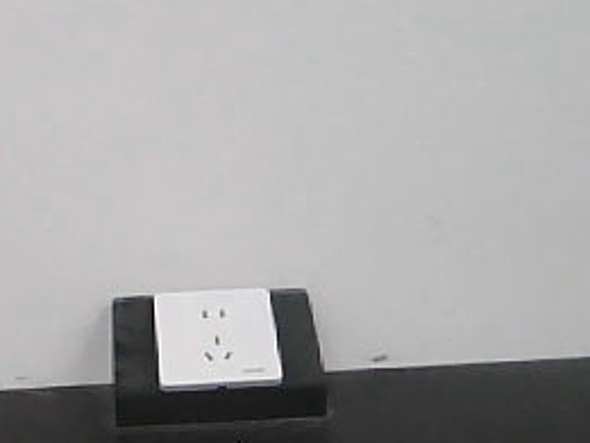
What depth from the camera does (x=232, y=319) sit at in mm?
803

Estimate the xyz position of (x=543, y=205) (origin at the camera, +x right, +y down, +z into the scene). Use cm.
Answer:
(18.4, -1.1, 86.3)

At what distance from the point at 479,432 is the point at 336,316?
160 millimetres

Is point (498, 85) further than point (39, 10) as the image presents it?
Yes

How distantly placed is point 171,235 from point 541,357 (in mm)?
304

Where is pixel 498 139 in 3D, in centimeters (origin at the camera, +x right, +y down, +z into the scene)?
(14.7, -5.9, 84.4)

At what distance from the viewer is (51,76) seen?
0.776 m

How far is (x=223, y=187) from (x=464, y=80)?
0.188 metres

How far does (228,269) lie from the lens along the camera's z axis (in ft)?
2.743

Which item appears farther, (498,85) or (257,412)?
(498,85)

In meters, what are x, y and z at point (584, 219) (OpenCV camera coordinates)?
(0.215, -0.001, 0.870)

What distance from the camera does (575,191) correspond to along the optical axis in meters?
0.864

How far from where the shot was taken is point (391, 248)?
2.796 ft

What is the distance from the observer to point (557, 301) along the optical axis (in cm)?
88.3

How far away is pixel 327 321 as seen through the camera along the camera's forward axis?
2.817 feet

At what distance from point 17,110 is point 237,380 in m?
0.245

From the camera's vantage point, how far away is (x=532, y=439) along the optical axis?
729 mm

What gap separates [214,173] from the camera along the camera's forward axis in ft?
2.677

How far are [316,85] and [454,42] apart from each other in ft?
0.333

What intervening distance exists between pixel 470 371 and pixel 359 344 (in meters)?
0.085
